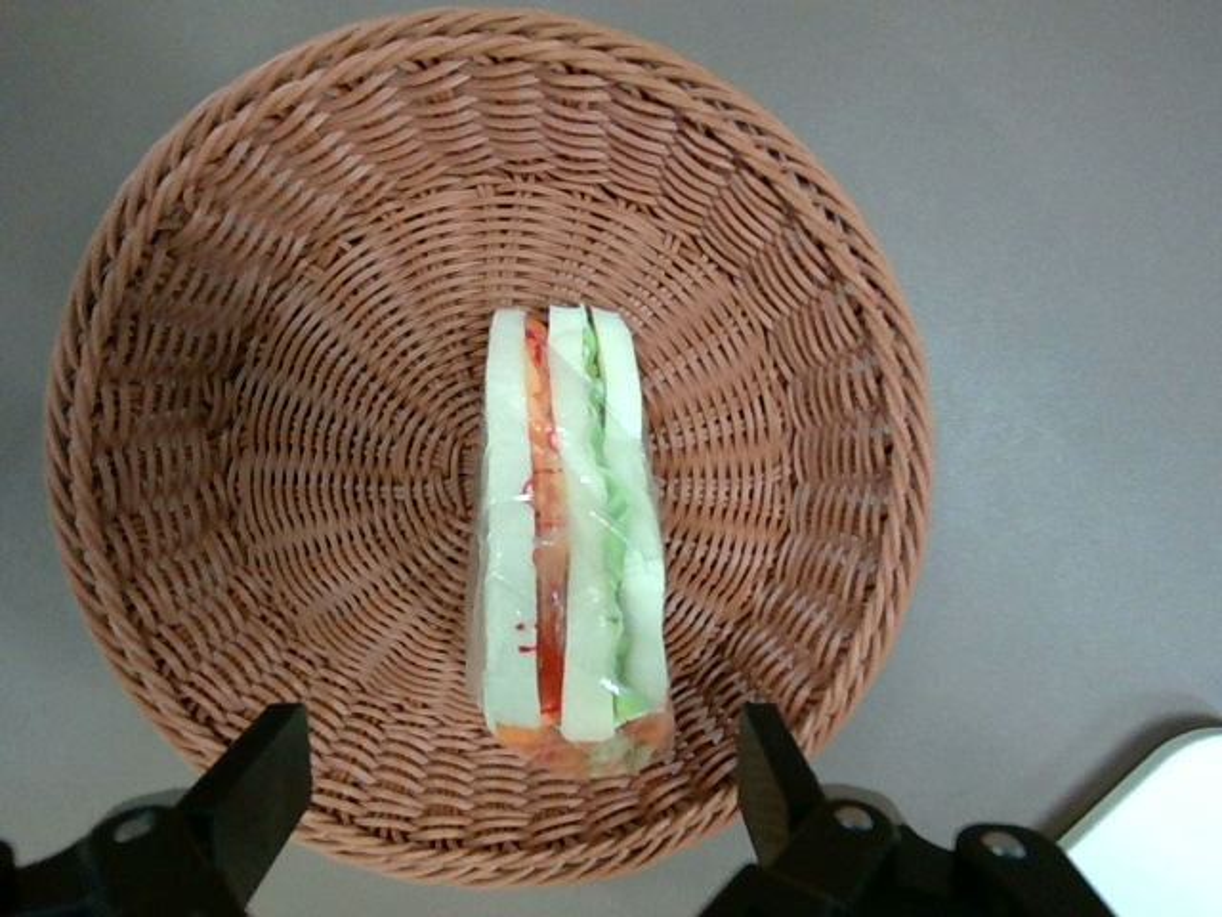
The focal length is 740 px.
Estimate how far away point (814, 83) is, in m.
0.27
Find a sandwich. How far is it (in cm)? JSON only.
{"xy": [571, 554], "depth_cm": 20.1}
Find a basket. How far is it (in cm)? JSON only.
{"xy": [210, 381], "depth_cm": 27.5}
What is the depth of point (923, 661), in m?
0.31
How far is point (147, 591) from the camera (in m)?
0.26
